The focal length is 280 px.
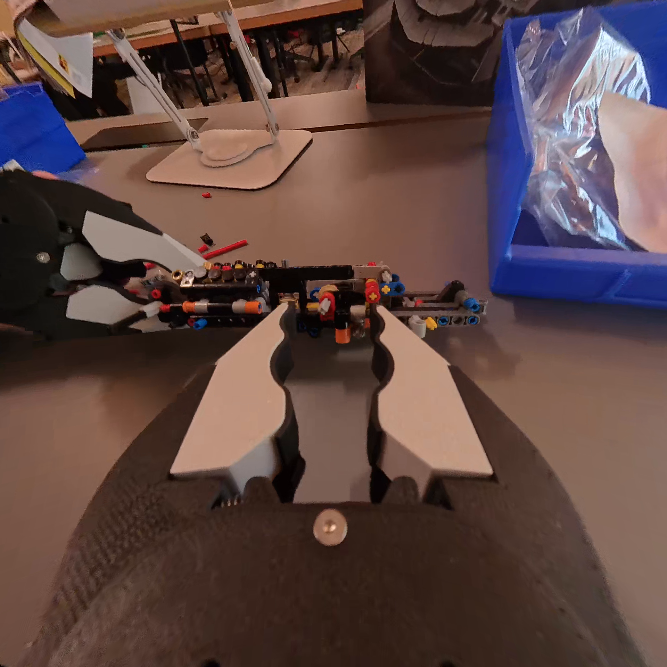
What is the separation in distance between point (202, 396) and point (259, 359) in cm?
2.1

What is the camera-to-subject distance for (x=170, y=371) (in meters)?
0.220

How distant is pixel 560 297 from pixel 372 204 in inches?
7.91

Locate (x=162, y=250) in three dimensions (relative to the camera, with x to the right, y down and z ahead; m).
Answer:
(-0.119, -0.058, 0.195)

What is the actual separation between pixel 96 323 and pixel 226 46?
2.018 m

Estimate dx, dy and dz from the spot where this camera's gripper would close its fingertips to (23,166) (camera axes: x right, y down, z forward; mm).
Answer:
(-476, -241, 276)

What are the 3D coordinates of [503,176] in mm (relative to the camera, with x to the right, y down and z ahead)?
(122, -113, 201)

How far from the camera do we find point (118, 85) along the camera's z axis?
2.421m

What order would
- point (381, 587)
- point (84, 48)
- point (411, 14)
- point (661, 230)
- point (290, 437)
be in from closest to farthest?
point (381, 587) → point (290, 437) → point (661, 230) → point (411, 14) → point (84, 48)

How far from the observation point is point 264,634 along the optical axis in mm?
38

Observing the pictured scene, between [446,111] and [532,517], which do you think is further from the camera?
[446,111]

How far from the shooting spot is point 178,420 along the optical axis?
0.073 m

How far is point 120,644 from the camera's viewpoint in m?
0.038

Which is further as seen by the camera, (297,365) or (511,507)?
(297,365)

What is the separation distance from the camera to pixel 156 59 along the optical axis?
1471mm

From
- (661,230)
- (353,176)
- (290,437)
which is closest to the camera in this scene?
(290,437)

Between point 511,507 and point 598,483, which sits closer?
point 511,507

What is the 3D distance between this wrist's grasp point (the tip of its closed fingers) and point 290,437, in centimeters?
9.0

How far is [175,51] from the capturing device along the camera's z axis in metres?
1.392

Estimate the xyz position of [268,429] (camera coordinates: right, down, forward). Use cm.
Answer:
(-1.6, 2.4, 7.1)

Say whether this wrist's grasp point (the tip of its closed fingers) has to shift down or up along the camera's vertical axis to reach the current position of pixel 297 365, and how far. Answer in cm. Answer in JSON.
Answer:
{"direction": "down", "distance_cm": 3.9}

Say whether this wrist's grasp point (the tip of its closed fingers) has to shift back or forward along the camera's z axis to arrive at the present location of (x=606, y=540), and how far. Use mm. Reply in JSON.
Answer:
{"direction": "back", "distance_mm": 22}

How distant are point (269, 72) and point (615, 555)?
227.0cm

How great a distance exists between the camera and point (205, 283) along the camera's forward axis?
0.172 metres

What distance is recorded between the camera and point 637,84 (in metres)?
0.239

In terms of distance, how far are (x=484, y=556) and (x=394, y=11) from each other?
58.1 centimetres

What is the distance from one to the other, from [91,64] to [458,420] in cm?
67.3
